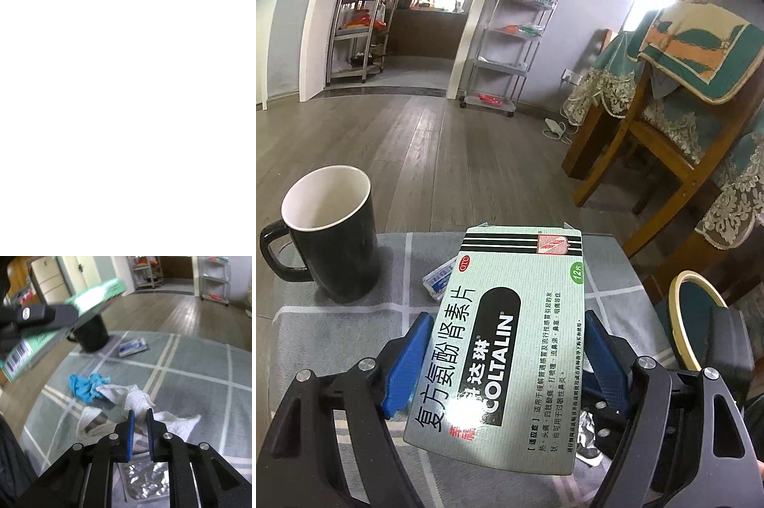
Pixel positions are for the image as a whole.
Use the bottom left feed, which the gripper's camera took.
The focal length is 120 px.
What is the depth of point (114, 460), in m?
0.065
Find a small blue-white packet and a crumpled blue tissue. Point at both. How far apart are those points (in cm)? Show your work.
Small blue-white packet: at (133, 347), depth ≈ 23.2 cm
Crumpled blue tissue: at (84, 388), depth ≈ 17.1 cm
Difference across the image ≈ 10.7 cm
Depth difference = 23.2 - 17.1 = 6.1 cm
Distance = sqrt(difference across the image^2 + depth difference^2) = sqrt(10.7^2 + 6.1^2) = 12.3 cm
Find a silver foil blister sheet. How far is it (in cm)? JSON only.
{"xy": [148, 480], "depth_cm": 10.2}
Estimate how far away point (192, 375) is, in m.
0.182
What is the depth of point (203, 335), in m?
0.595
